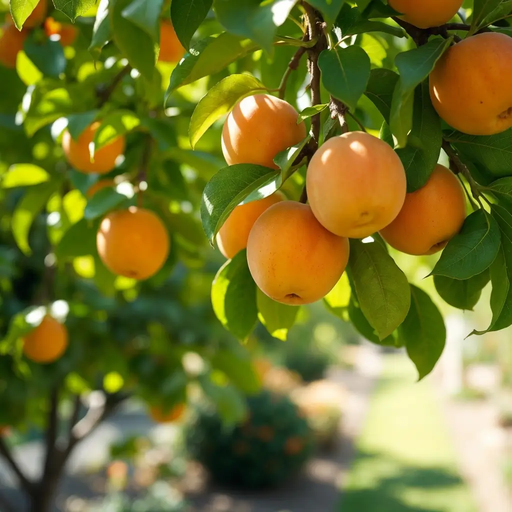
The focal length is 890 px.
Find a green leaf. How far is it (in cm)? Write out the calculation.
Location: (410, 82)
Edges: (399, 146), (430, 40)
Size in the image = sqrt((430 - 399)^2 + (146 - 40)^2) = 110 px
True size: about 5.4 cm
Distance from the camera = focal length * true size / size in the image = 890 * 5.4 / 110 = 43.7 cm
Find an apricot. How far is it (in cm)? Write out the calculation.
Location: (355, 185)
Edges: (354, 237), (356, 131)
Size in the image = sqrt((356 - 354)^2 + (237 - 131)^2) = 106 px
True size: about 5.1 cm
Distance from the camera = focal length * true size / size in the image = 890 * 5.1 / 106 = 42.8 cm
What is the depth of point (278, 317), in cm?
58.1
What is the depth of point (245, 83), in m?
0.530
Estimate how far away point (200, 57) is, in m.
0.500
